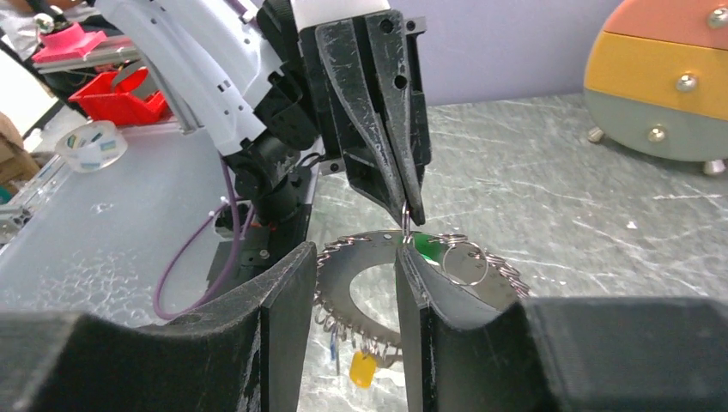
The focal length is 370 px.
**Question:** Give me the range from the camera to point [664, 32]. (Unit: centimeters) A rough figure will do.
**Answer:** about 44 centimeters

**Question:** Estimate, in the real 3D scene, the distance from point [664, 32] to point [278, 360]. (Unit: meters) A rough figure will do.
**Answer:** about 0.56 meters

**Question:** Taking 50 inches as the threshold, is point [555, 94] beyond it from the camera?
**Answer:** no

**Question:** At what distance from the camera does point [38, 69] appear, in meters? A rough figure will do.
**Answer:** about 1.14 meters

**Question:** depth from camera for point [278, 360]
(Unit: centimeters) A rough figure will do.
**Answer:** about 9 centimeters

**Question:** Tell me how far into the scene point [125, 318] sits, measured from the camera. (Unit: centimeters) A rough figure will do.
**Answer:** about 47 centimeters

